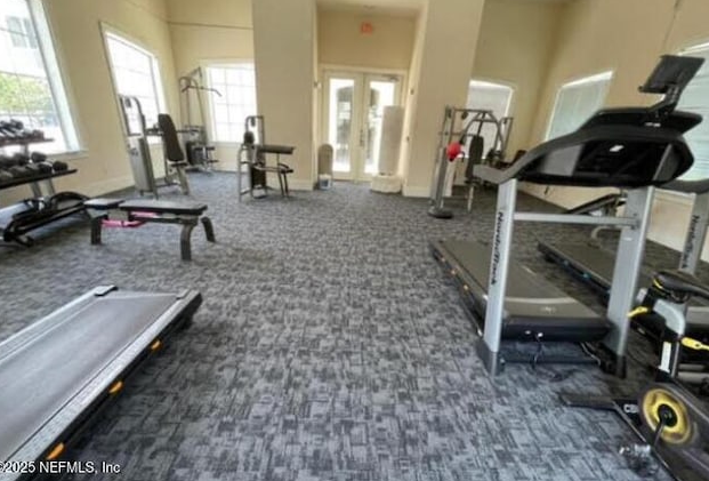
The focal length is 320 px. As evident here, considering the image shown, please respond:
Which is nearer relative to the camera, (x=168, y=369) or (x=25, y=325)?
(x=168, y=369)

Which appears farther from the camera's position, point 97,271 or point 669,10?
point 669,10

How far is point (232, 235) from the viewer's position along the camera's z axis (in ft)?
12.1

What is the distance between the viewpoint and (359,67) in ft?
23.3

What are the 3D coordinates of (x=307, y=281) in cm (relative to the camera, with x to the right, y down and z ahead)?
(-40, 35, 271)

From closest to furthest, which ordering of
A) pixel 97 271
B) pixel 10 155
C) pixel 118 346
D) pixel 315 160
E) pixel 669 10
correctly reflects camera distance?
pixel 118 346 → pixel 97 271 → pixel 10 155 → pixel 669 10 → pixel 315 160

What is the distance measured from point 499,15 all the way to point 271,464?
8.71 m

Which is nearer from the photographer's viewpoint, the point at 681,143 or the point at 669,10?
the point at 681,143

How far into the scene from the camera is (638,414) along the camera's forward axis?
141cm

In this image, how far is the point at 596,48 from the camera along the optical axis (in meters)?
5.71

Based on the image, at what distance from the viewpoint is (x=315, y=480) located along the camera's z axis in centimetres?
118

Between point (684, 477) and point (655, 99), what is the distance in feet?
17.4

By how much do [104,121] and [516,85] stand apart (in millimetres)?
8290

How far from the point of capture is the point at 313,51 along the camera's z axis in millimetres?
5757

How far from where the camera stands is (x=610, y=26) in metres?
5.41

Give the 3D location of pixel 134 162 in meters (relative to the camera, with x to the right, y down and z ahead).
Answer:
(-3.24, -1.14, 4.67)

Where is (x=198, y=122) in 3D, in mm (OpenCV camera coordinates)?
(-4017, -3016, 8159)

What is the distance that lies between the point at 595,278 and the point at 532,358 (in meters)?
1.34

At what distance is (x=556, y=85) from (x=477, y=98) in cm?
159

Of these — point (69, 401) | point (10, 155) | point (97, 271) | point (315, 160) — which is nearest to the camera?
point (69, 401)

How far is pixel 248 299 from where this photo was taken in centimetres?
238

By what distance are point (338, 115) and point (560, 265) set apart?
591cm

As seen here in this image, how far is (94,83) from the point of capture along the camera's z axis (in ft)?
16.8
